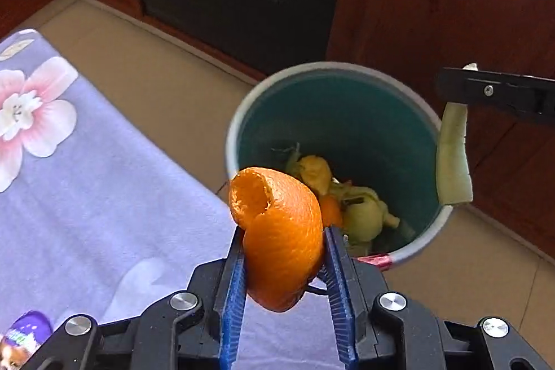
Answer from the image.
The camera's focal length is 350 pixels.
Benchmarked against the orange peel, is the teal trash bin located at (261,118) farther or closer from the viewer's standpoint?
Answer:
farther
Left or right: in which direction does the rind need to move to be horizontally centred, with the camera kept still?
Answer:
left
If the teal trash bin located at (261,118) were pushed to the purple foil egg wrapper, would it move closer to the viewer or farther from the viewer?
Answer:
closer
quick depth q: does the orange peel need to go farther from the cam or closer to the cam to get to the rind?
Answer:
farther
